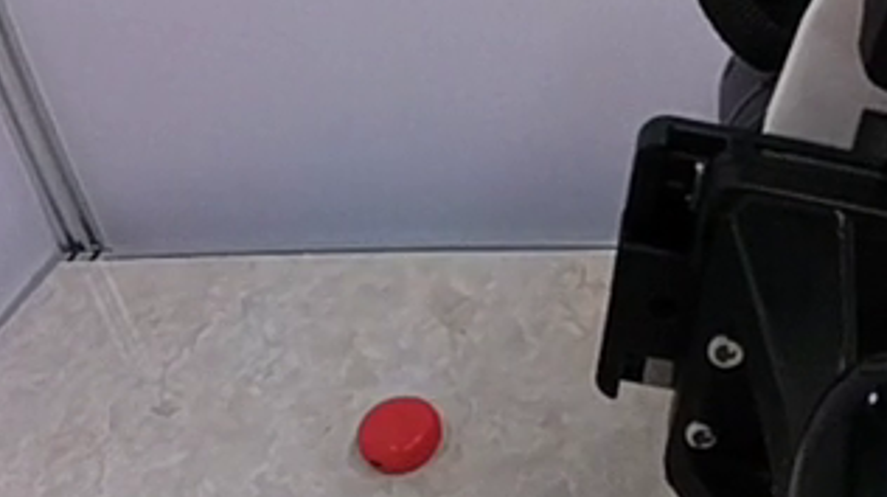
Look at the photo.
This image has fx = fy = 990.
[request] How far should the jaws open to grab the red disc? A rough figure will do.
[reply] approximately 5 cm
[request] Camera distance of the red disc? A rough figure will do.
[reply] approximately 55 cm
